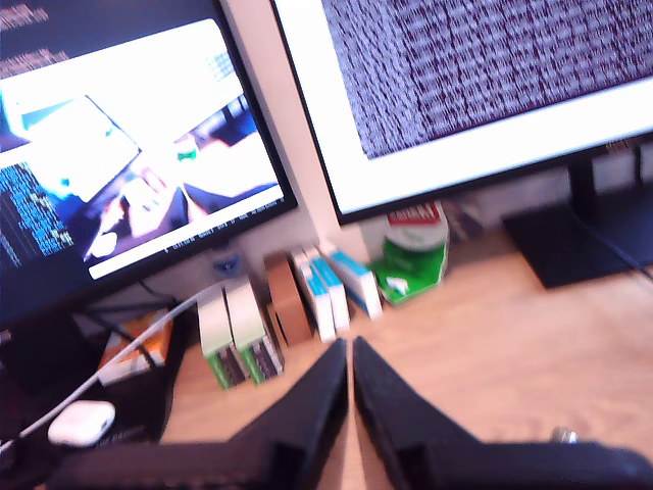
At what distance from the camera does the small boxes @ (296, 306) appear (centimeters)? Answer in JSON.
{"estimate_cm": 49.6}

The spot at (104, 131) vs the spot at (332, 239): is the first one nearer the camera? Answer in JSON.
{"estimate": true}

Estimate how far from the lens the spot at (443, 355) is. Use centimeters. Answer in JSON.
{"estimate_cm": 42.7}

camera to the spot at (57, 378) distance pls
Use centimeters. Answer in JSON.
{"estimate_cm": 53.3}

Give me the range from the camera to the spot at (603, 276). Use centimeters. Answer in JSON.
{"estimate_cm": 45.2}

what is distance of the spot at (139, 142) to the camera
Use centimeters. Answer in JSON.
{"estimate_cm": 45.9}

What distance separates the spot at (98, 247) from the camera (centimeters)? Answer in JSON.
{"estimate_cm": 45.7}

